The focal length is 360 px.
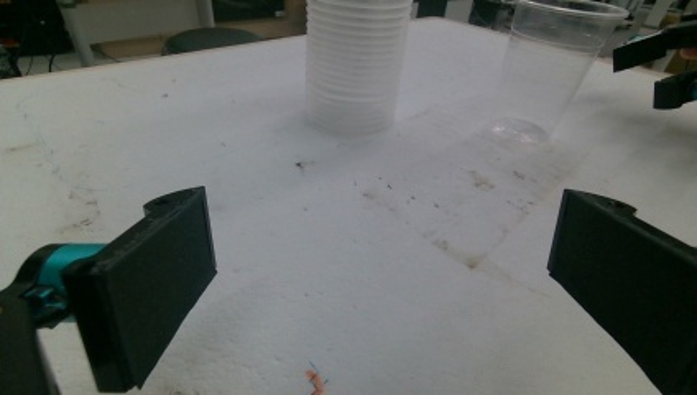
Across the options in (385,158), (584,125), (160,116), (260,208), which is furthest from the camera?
(584,125)

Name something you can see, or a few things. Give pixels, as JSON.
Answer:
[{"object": "single clear plastic cup", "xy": [551, 68]}]

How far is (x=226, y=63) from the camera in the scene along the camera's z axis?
370mm

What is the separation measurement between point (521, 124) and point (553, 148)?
1.20 inches

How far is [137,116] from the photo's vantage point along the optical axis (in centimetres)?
26.6

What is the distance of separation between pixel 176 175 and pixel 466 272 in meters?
0.17

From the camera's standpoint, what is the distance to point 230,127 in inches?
10.33

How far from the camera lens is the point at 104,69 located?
33.2cm

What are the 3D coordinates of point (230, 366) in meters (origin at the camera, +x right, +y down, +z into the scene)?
(-0.042, 0.059, 0.125)

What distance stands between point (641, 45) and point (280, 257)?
37.0 cm

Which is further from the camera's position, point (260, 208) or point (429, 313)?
point (260, 208)

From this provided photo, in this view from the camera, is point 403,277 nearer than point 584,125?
Yes

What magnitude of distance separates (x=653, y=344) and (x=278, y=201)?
165mm

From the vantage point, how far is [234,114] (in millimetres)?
280

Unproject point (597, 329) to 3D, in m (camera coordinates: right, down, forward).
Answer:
(0.105, 0.056, 0.149)

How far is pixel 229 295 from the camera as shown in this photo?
148mm

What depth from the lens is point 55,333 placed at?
0.11m

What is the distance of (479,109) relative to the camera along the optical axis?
326 mm
